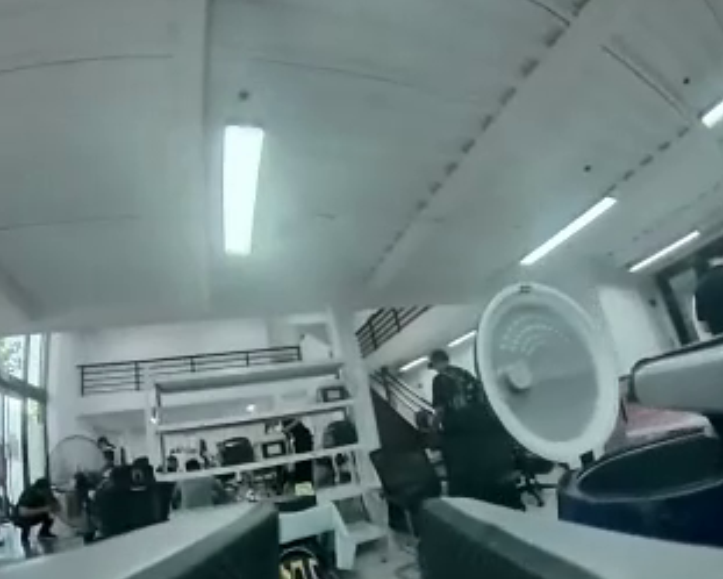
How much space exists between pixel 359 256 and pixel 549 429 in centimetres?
346.5

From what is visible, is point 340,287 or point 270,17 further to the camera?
point 340,287

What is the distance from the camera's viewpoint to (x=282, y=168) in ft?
7.868

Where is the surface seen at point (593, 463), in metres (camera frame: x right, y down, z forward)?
(0.309, 0.220, 0.377)

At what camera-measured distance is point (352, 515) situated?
10.803 ft

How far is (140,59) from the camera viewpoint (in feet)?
4.536

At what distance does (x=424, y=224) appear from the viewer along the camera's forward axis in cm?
334.9

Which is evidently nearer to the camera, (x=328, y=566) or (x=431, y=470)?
(x=328, y=566)

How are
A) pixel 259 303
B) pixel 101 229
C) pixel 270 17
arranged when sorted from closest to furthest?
pixel 270 17
pixel 101 229
pixel 259 303

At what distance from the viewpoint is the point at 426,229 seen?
11.185 feet

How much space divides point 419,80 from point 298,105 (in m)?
0.730

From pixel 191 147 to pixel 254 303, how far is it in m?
2.361

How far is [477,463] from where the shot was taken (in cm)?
195.1

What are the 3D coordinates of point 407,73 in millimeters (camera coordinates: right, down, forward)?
(273, -1267, 1909)

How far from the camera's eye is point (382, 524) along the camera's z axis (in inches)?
118.14

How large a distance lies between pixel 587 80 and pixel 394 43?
141.8 centimetres

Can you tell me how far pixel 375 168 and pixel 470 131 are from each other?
0.750m

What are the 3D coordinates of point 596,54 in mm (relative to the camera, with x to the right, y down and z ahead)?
(1506, -1558, 1851)

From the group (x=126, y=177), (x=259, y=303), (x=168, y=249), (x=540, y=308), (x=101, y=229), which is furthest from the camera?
(x=259, y=303)

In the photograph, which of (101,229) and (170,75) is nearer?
(170,75)

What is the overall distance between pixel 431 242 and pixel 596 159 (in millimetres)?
1841

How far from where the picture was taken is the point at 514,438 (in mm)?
395

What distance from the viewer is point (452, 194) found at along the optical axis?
3.003 meters
